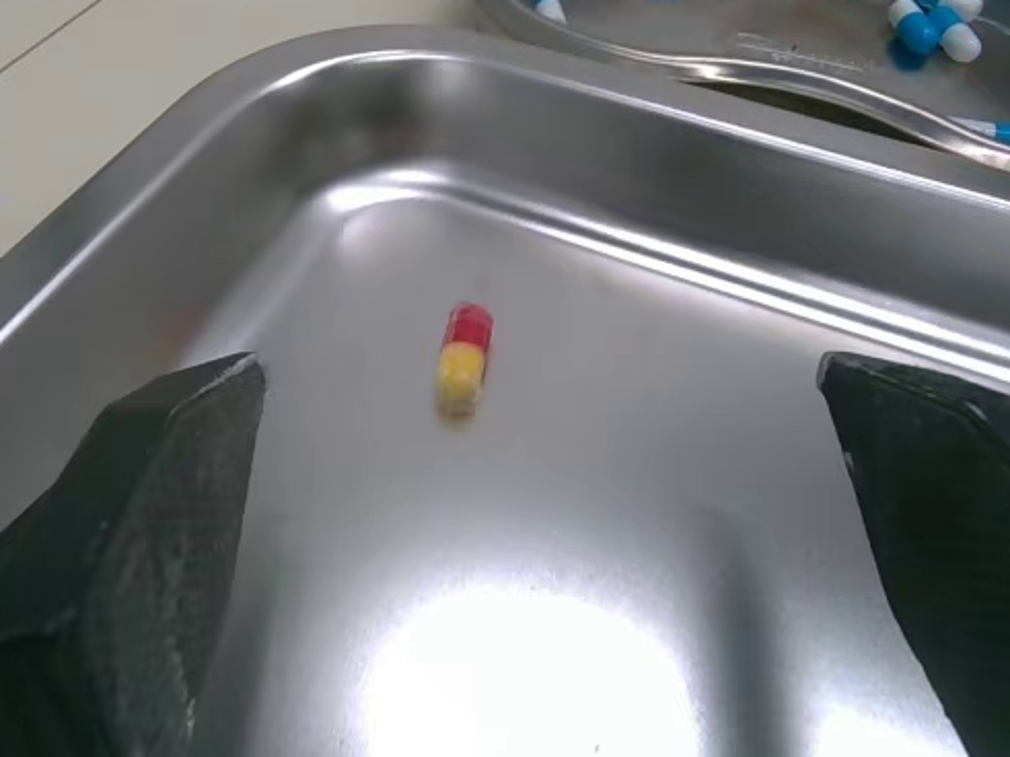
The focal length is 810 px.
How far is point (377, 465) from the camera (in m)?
0.128
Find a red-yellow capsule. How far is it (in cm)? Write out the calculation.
Location: (463, 361)
Endpoints: (454, 417), (471, 305)
Size in pixels = √((471 − 454)² + (417 − 305)²) = 113 px
Actual size ≈ 2.0 cm
Depth = focal length × actual size ÷ size in pixels = 810 × 2.0 ÷ 113 = 14.3 cm
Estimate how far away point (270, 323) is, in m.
0.142
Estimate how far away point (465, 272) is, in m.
0.155
